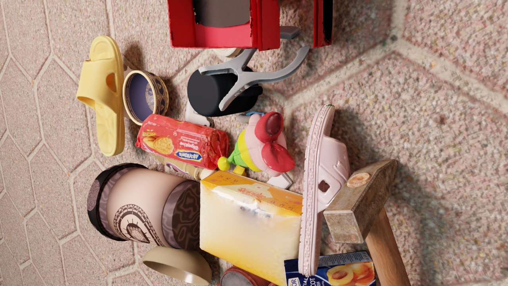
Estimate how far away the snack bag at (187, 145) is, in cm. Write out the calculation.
Edges: (139, 130), (227, 152)
True span across the line of sight ≈ 17.1 cm
Apparent span = √((227 - 139)² + (152 - 130)²) = 91 px
Focal length ≈ 360 px
Depth = focal length × true span / apparent span = 360 × 17.1 / 91 = 67.6 cm
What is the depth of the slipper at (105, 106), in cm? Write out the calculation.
Edges: (104, 58), (107, 156)
True span across the line of sight ≈ 21.1 cm
Apparent span = √((107 - 104)² + (156 - 58)²) = 98 px
Depth = focal length × true span / apparent span = 360 × 21.1 / 98 = 77.5 cm
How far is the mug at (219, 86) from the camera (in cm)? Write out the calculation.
Edges: (187, 85), (262, 93)
True span across the line of sight ≈ 12.4 cm
Apparent span = √((262 - 187)² + (93 - 85)²) = 75 px
Depth = focal length × true span / apparent span = 360 × 12.4 / 75 = 59.5 cm
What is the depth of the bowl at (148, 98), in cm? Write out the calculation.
Edges: (140, 70), (140, 125)
True span across the line of sight ≈ 11.6 cm
Apparent span = 125 - 70 = 55 px
Depth = focal length × true span / apparent span = 360 × 11.6 / 55 = 75.9 cm
